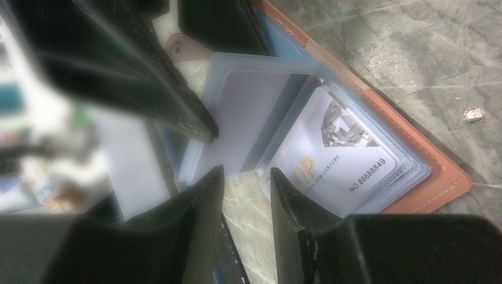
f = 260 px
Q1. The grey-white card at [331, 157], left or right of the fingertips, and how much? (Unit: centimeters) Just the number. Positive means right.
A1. +4.5

